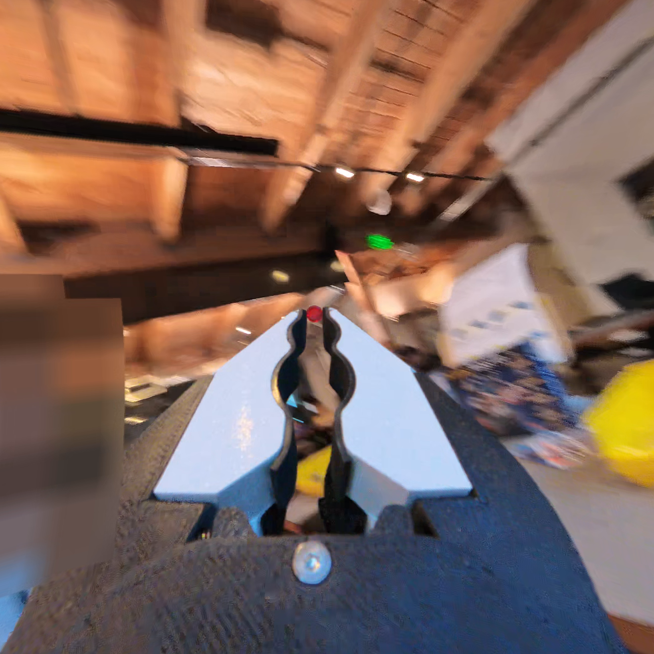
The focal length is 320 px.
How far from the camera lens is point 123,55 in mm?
2074

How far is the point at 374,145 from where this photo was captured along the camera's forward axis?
12.642 ft

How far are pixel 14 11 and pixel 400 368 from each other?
9.349 ft

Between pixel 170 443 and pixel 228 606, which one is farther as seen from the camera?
pixel 170 443

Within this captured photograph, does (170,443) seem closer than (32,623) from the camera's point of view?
No

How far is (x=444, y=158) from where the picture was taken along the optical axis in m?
4.68

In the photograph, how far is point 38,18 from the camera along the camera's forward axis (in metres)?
1.76

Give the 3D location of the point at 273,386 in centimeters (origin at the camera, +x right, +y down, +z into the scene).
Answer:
(-1.5, 1.7, 9.0)

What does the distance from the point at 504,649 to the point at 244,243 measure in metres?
4.29

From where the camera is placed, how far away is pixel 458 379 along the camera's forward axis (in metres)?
0.94

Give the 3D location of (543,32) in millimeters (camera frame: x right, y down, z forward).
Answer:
(2161, -2951, 3393)

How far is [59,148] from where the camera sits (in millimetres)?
2013

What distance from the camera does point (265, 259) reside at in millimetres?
4116

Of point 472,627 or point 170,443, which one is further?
point 170,443

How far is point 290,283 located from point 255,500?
13.688 feet

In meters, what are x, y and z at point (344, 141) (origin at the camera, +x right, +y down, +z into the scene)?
(0.183, -2.033, 3.608)

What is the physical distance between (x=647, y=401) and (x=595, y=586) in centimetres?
42.4

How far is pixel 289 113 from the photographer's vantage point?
2979 mm

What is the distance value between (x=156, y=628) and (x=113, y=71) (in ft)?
9.95

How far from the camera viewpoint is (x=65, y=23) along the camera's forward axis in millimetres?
1828
